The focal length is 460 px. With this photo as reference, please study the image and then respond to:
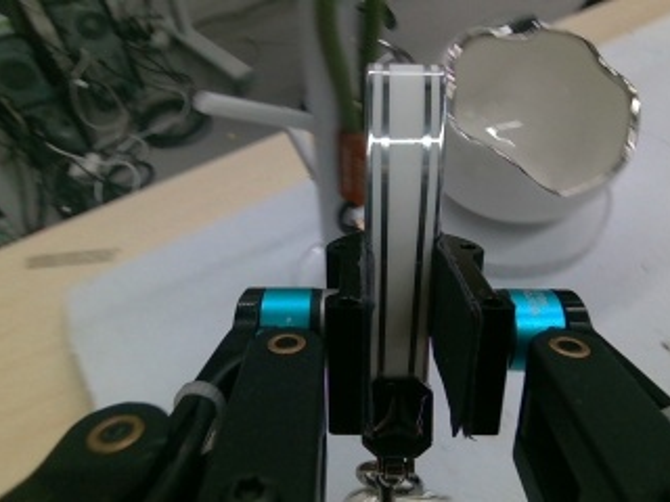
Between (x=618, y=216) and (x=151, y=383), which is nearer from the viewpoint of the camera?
(x=151, y=383)

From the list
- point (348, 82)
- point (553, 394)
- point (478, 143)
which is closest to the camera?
point (553, 394)

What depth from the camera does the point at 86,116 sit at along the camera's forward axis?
138.6cm

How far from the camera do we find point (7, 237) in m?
1.147

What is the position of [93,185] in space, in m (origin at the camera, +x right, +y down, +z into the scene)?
(-0.651, -0.178, 1.253)

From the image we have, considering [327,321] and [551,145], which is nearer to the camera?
[327,321]

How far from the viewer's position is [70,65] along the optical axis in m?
1.303

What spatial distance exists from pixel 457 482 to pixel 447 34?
1760mm

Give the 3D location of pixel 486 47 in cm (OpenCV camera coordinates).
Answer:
(9.3, -12.5, 27.2)

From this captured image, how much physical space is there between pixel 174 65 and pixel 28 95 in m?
0.534

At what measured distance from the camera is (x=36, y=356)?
0.300 m

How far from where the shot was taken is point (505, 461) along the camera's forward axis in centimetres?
23.1

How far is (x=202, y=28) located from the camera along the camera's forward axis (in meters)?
1.777

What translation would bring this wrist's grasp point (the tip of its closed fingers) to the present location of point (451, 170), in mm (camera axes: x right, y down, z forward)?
(55, -56, 159)

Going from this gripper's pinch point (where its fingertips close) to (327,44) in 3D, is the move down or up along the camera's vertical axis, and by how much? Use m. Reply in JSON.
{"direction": "up", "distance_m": 0.079}

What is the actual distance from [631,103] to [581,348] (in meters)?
0.271

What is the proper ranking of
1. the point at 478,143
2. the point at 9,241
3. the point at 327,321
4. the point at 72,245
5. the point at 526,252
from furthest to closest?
1. the point at 9,241
2. the point at 72,245
3. the point at 526,252
4. the point at 478,143
5. the point at 327,321

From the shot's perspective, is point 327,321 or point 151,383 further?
point 151,383

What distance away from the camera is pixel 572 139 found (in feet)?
1.016

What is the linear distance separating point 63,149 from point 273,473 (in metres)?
1.520

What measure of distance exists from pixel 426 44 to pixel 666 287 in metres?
1.564

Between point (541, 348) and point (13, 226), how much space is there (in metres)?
1.348

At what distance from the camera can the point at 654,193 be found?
13.19 inches

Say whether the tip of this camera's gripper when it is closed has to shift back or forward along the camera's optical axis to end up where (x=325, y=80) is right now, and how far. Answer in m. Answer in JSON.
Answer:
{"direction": "forward", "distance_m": 0.057}

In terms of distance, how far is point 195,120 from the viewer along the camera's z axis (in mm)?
1431

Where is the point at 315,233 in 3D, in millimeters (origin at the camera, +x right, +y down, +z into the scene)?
(-14, -13, 329)

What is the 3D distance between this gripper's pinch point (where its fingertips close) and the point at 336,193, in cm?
10.6
